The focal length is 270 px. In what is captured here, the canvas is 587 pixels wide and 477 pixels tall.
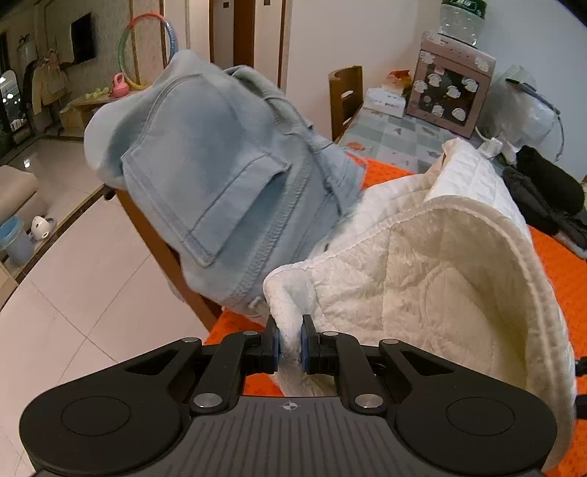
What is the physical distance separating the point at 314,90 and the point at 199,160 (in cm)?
114.8

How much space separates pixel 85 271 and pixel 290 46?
1.604 meters

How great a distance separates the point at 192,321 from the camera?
3.696 feet

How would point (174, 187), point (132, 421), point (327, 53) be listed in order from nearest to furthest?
point (132, 421), point (174, 187), point (327, 53)

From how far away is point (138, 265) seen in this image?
51.63 inches

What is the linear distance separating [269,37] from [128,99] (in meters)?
3.496

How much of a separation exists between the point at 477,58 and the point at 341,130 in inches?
22.84

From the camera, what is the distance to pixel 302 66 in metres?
1.064

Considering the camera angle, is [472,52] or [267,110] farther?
[472,52]

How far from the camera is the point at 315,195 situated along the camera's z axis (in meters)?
0.311

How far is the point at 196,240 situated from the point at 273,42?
3.622 m

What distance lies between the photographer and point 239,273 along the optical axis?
25.2 cm

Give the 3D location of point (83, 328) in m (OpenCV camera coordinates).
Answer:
(-1.016, 0.356, 1.037)

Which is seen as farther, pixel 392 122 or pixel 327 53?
pixel 327 53

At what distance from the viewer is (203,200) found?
0.236 meters

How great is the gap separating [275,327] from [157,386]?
0.066 m

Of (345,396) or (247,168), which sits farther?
(247,168)

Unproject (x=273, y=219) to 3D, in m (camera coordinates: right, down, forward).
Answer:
(-0.017, -0.036, 0.273)

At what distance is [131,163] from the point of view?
238mm

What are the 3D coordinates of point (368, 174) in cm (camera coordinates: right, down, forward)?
(15.9, -16.5, 52.8)

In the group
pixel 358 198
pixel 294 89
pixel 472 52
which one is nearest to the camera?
pixel 358 198

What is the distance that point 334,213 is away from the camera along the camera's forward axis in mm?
341

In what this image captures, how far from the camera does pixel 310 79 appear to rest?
1.094m
